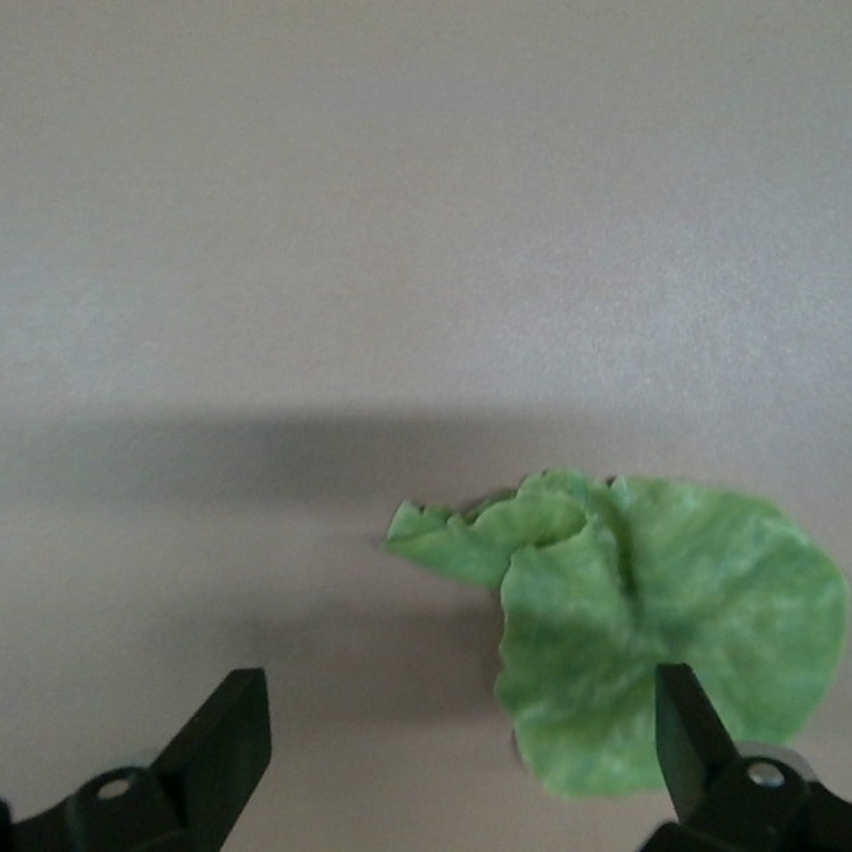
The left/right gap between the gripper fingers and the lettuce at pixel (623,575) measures 4.7 centimeters to the right.
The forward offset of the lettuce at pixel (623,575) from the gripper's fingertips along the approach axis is 5.0 centimeters.
